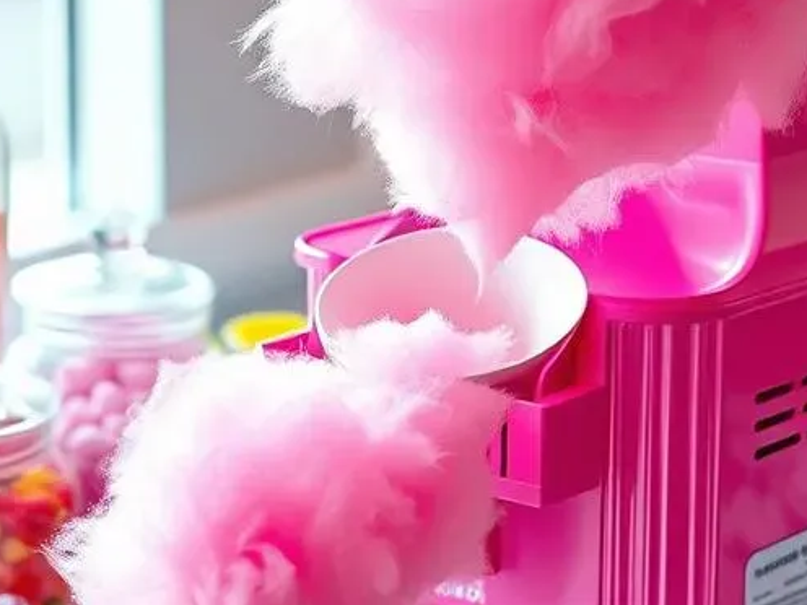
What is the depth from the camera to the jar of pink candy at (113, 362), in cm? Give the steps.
Edges: (203, 271), (64, 472)
Physical size parallel to the image plane ≈ 12.0 cm
Apparent size = √((203 - 64)² + (472 - 271)²) = 244 px
Focal length ≈ 2370 px
Distance = focal length × physical size / apparent size = 2370 × 12.0 / 244 = 116.6 cm
